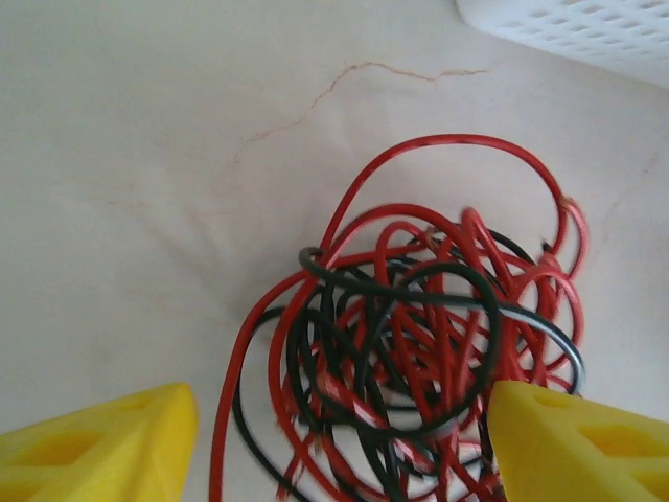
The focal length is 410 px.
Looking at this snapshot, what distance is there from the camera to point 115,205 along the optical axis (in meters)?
0.13

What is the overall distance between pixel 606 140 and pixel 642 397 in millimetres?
138

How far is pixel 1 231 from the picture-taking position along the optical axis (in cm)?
12.0

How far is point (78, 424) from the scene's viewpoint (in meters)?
0.07

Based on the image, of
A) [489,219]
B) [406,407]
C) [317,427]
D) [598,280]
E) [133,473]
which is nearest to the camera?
[133,473]

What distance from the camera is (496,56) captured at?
19.1 centimetres

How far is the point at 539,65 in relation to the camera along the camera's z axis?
7.92 inches

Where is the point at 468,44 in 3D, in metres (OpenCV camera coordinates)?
(0.061, -0.094, 0.186)

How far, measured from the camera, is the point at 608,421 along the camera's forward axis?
7.1 centimetres

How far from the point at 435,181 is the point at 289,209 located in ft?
0.22

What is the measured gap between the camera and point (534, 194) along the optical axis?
19.6 centimetres

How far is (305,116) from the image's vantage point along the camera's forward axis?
0.16 m

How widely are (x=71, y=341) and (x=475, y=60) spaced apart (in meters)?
0.20

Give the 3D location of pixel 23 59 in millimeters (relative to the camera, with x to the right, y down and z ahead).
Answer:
(-95, -58, 124)

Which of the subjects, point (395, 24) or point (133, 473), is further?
point (395, 24)

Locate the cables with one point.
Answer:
(418,346)

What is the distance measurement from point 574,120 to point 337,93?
0.13 metres

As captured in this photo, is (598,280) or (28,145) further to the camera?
(598,280)
